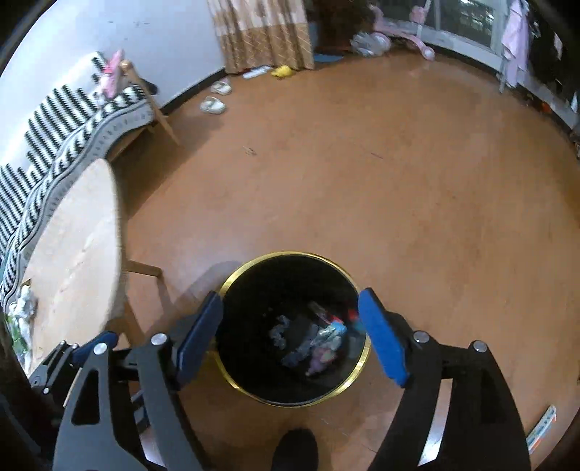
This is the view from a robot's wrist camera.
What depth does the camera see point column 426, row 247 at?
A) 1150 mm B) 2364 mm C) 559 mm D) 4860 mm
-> C
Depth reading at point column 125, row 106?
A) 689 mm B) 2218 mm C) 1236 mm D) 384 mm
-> A
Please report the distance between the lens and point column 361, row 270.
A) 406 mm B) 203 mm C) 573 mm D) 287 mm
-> C
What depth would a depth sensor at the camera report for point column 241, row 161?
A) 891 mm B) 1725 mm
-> A
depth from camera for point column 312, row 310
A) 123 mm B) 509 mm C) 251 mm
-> B
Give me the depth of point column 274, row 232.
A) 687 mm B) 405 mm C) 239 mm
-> A
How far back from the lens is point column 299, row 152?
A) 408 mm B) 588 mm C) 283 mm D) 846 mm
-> D
